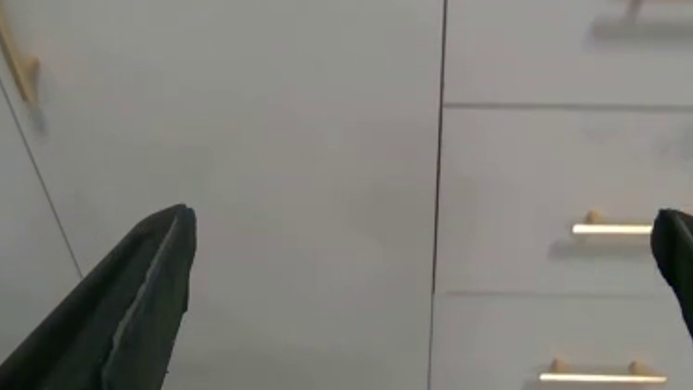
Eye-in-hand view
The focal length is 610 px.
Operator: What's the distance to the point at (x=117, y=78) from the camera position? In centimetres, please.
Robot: That's 51.8 centimetres.
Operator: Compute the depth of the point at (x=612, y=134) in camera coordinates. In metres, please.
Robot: 0.492 metres, roughly.
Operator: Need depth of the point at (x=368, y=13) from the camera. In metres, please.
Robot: That's 0.463 metres.
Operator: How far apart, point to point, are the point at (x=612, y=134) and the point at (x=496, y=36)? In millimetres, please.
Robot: Estimated: 130 millimetres.
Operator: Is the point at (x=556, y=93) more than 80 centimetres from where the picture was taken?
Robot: No.
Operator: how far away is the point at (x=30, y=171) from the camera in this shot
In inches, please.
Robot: I'd say 22.9 inches.
